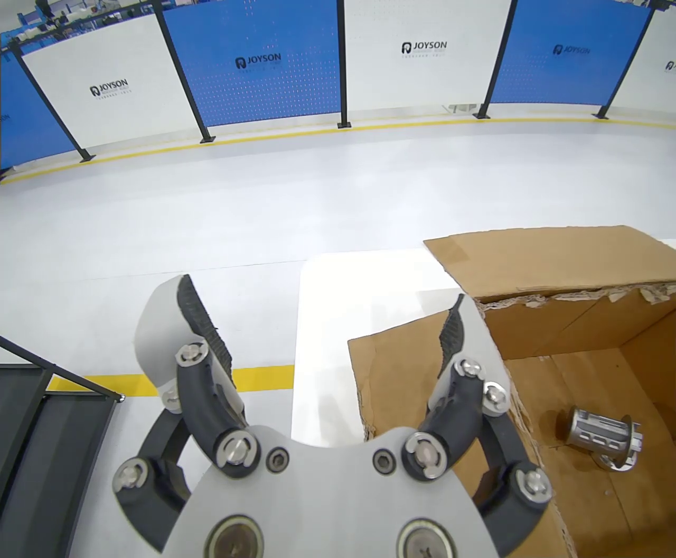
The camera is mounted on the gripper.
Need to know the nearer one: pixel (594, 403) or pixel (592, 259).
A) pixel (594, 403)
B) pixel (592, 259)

B

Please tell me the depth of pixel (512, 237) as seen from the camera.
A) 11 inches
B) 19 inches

A

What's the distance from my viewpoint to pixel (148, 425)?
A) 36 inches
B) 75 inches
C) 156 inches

A

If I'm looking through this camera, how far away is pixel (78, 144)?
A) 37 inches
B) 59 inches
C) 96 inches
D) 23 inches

C

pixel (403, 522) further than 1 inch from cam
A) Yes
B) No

A

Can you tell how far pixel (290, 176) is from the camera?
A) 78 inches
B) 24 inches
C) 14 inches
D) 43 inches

A

